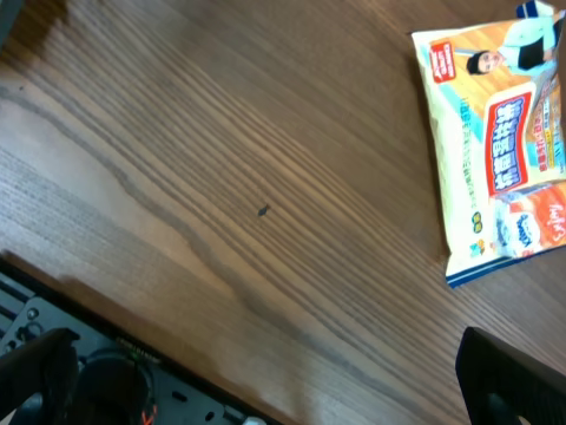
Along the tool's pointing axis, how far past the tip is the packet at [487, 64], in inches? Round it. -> 9 in.
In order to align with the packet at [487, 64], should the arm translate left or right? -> Right.
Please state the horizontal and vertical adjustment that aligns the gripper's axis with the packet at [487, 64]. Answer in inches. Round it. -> Right by 7 in; up by 2 in.
